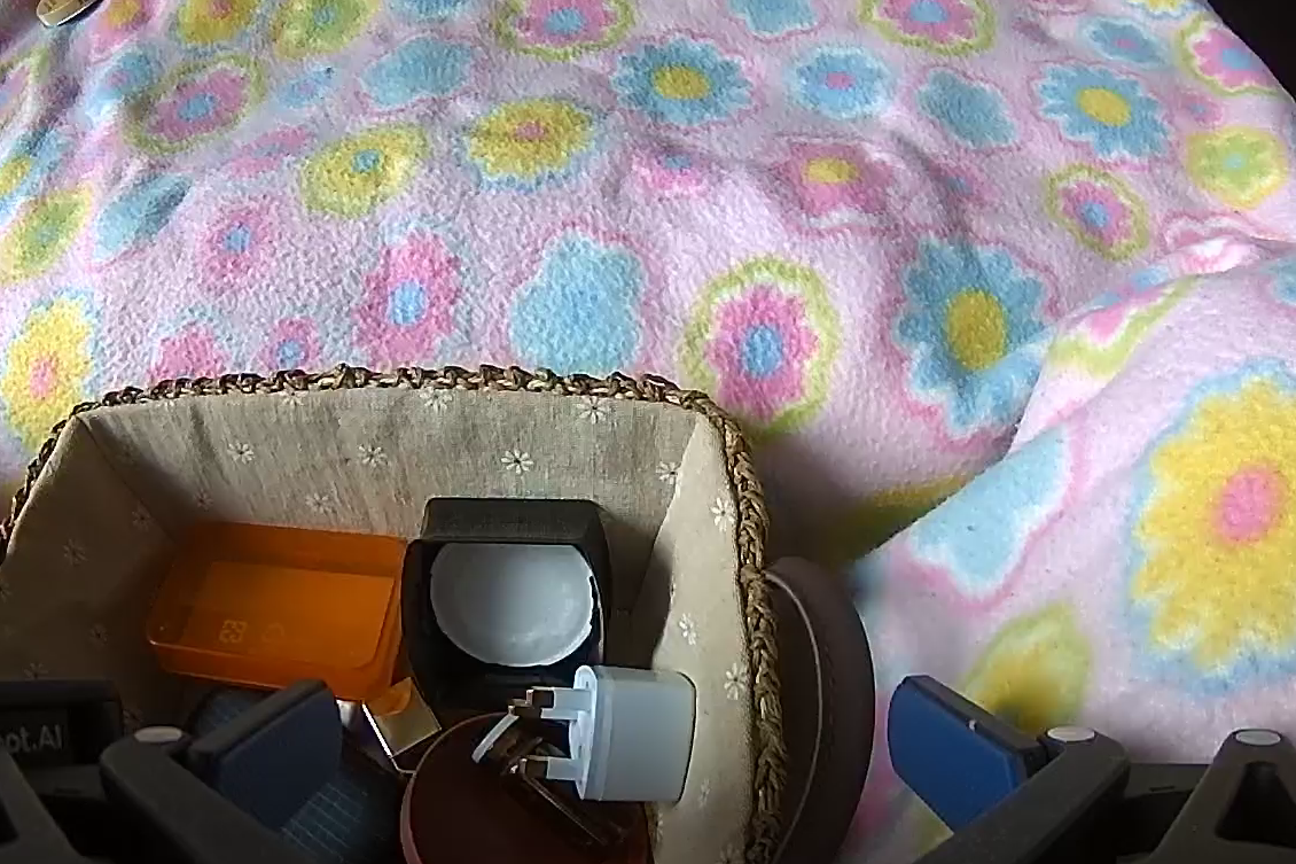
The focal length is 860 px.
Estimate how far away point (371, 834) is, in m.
0.236
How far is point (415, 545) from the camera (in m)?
0.263
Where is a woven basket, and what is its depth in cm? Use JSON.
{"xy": [416, 381], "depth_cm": 24.6}
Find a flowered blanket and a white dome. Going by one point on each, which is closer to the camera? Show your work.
Flowered blanket: at (600, 98), depth ≈ 33.4 cm
White dome: at (514, 597), depth ≈ 27.2 cm
Compare the depths: 27.2 < 33.4
Closer to the camera: white dome
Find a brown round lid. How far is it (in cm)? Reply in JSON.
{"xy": [520, 838], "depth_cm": 24.1}
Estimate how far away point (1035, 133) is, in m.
0.309
